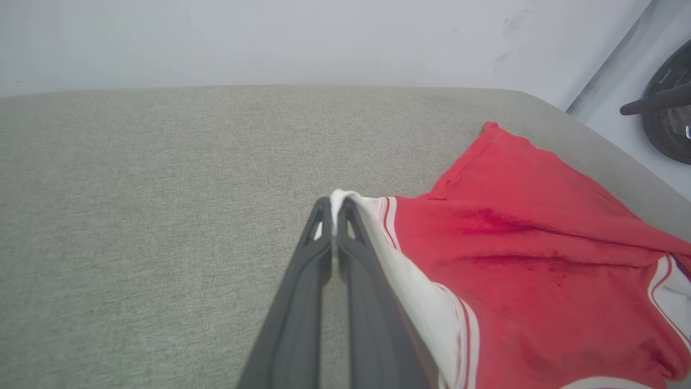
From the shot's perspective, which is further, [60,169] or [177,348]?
[60,169]

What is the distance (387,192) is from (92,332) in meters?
0.237

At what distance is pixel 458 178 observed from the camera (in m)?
0.289

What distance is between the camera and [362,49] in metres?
0.601

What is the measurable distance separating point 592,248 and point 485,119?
9.94 inches

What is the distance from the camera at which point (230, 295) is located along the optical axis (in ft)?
0.566

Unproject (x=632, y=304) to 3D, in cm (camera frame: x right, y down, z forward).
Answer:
(25.8, 10.6, 21.8)

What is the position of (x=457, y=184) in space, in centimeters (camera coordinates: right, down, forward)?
(12.2, -0.2, 28.1)

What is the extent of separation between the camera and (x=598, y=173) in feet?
1.230

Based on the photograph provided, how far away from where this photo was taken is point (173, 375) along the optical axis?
0.141m

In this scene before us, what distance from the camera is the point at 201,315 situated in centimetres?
16.2

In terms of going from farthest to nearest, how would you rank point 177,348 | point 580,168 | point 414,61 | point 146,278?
point 414,61, point 580,168, point 146,278, point 177,348

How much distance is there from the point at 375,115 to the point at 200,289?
0.298 meters

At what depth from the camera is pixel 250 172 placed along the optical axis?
0.821 ft

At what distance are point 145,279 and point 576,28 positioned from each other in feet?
3.780

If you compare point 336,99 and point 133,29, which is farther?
point 133,29

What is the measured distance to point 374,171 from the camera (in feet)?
0.916
